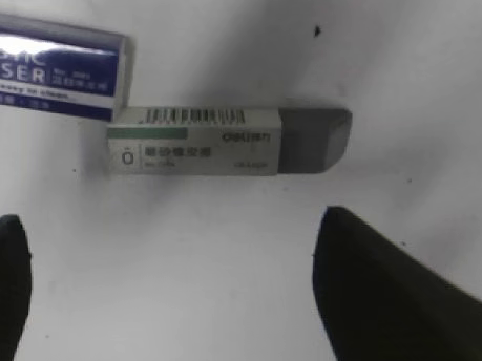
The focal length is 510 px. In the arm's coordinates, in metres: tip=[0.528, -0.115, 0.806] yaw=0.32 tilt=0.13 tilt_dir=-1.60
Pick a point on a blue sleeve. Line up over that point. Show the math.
Blue sleeve: pixel (24, 62)
Where the gripper would land: (176, 182)
Error right in the picture ~ -0.038 m
Error up in the picture ~ 0.036 m
Picture right, in the arm's axes = (cos(yaw), sin(yaw)) = (cos(0.32), sin(0.32)) = (0.949, 0.315)
Picture up, in the arm's axes = (-sin(yaw), cos(yaw)) = (-0.315, 0.949)
Move = error right * picture right + error up * picture up = -0.038 * (0.949, 0.315) + 0.036 * (-0.315, 0.949) = (-0.047, 0.022) m
Goal = tip + move = (0.528, -0.115) + (-0.047, 0.022) = (0.481, -0.093) m
Distance to move = sqrt((-0.047)**2 + 0.022**2) = 0.052 m
Already lined up (within 0.02 m)? 0.052 >= 0.02, so no
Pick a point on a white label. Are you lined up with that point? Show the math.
White label: pixel (229, 144)
Where the gripper would land: (176, 182)
Error right in the picture ~ 0.014 m
Error up in the picture ~ 0.012 m
Picture right, in the arm's axes = (cos(yaw), sin(yaw)) = (cos(0.32), sin(0.32)) = (0.949, 0.315)
Picture up, in the arm's axes = (-sin(yaw), cos(yaw)) = (-0.315, 0.949)
Move = error right * picture right + error up * picture up = 0.014 * (0.949, 0.315) + 0.012 * (-0.315, 0.949) = (0.010, 0.016) m
Goal = tip + move = (0.528, -0.115) + (0.010, 0.016) = (0.538, -0.099) m
Distance to move = sqrt(0.010**2 + 0.016**2) = 0.019 m
Lined up (within 0.02 m)? 0.019 < 0.02, so yes
